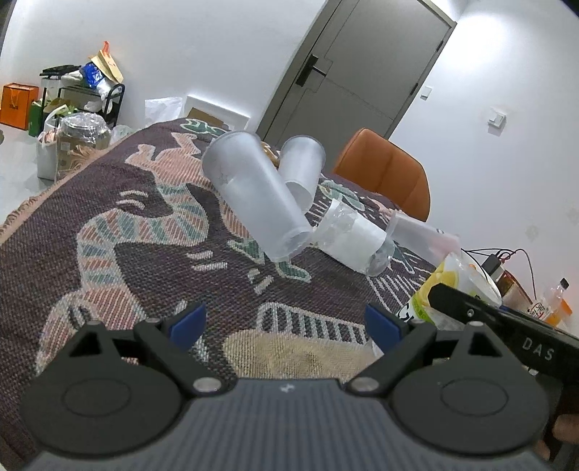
Q1. Guess how far pixel 306,127 is from the lens. Answer in a sentence.
A1. The camera is 172.1 cm from pixel 306,127.

Q2. I need to know if pixel 101,82 is closer than 200 cm to the camera. Reply YES or NO.
A2. YES.

Q3. Please compute the straight-line distance between pixel 150,43 and pixel 277,329. Tell me briefly.
A3. approx 189.8 cm

Q4. Between pixel 277,329 and pixel 472,191, which is nearer the lens? Answer in a sentence.
A4. It looks like pixel 277,329 is nearer.

Q5. distance between pixel 472,191 and pixel 86,113? Tell me briefly.
A5. roughly 194.7 cm

Q6. Can you tell me whether pixel 338,55 or pixel 86,113 is closer to the camera? Tell me briefly.
A6. Going with pixel 86,113.

Q7. Give me the depth of pixel 150,43. Answer in a sentence.
A7. The depth is 121.3 cm.

